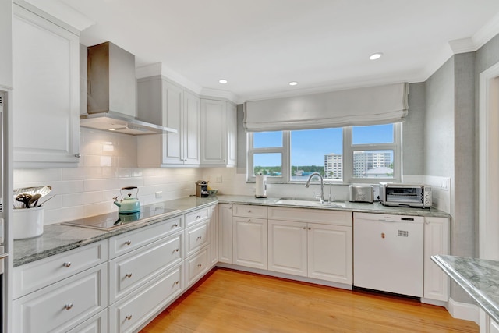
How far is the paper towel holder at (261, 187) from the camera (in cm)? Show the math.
Endpoints: (260, 174), (260, 198)
True span ≈ 33.5 cm
Span in pixels = 198 - 174 = 24 px
Focal length ≈ 230 px
Distance from the camera = focal length × true span / span in pixels = 230 × 33.5 / 24 = 321.0 cm
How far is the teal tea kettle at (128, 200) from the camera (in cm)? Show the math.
Endpoints: (113, 202), (140, 202)
True span ≈ 24.4 cm
Span in pixels = 140 - 113 = 27 px
Distance from the camera = focal length × true span / span in pixels = 230 × 24.4 / 27 = 207.9 cm
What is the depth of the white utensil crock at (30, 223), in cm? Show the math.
Endpoints: (28, 208), (28, 238)
True span ≈ 18.5 cm
Span in pixels = 238 - 208 = 30 px
Distance from the camera = focal length × true span / span in pixels = 230 × 18.5 / 30 = 141.8 cm
